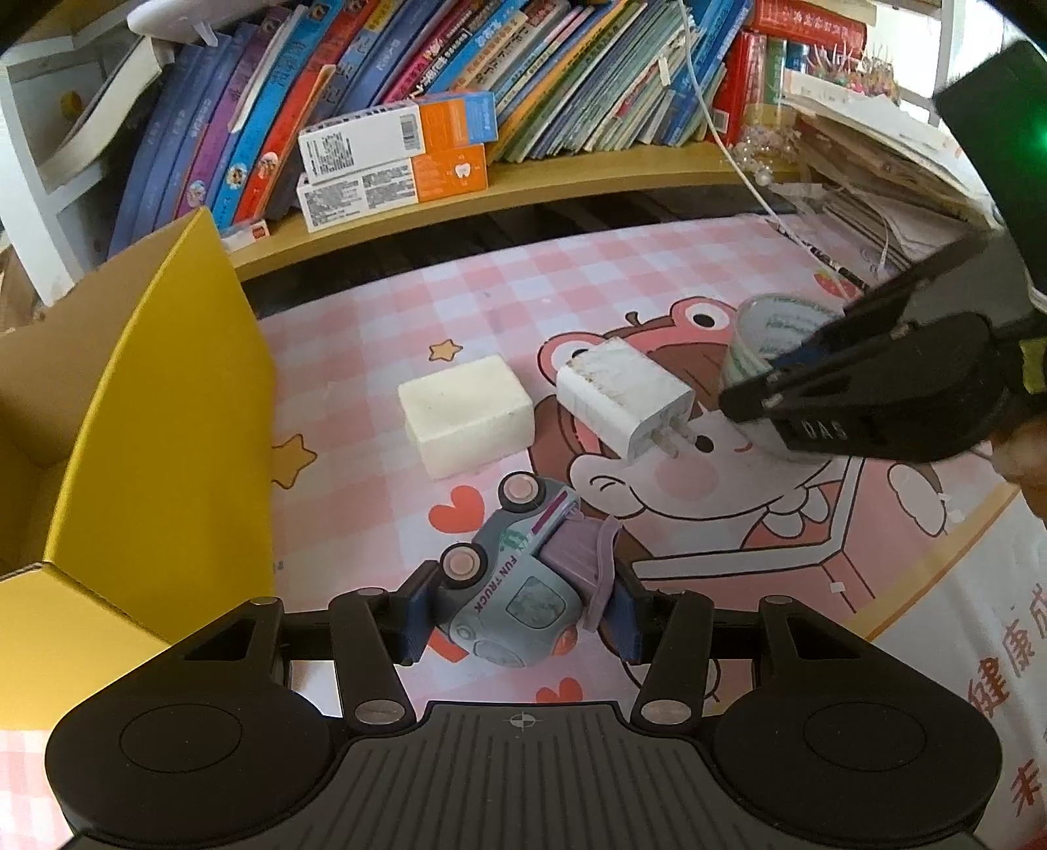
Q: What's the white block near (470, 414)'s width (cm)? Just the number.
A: 5.3
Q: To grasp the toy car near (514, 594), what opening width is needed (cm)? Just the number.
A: 4.4
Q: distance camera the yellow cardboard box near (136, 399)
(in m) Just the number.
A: 0.114
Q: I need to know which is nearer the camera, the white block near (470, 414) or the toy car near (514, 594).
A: toy car
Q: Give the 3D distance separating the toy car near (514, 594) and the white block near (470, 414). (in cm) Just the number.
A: 9.5
